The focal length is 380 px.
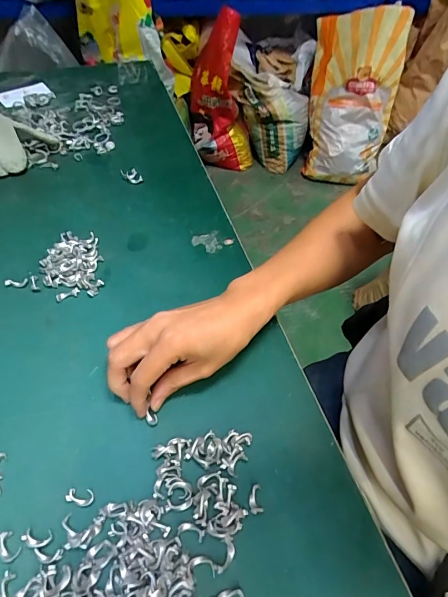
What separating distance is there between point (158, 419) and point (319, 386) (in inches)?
8.80

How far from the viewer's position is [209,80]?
1.53 meters

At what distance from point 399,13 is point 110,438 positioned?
1786 millimetres

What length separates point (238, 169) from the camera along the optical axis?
1862mm

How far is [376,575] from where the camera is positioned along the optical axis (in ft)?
0.82

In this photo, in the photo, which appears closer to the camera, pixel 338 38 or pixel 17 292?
pixel 17 292

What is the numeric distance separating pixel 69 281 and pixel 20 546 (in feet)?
0.75

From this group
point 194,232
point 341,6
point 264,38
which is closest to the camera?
point 194,232

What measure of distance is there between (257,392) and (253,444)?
4.4 centimetres

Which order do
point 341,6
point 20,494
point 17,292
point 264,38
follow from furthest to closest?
1. point 264,38
2. point 341,6
3. point 17,292
4. point 20,494

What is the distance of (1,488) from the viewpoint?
10.76 inches

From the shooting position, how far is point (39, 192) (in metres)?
0.48

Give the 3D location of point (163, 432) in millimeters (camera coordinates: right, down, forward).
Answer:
(-48, 106, 301)

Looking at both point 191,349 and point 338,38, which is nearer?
point 191,349

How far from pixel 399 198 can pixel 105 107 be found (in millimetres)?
483

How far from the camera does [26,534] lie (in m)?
0.25

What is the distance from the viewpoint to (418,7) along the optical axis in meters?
1.63

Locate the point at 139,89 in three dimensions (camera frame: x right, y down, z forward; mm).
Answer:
(-137, -340, 644)

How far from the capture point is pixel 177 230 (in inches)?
17.55

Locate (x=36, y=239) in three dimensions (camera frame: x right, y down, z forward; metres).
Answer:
(-0.205, -0.064, 0.428)

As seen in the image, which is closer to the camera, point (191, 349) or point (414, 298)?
point (414, 298)

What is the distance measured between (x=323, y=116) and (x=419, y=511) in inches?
64.23

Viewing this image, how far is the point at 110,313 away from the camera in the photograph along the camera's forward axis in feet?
1.22
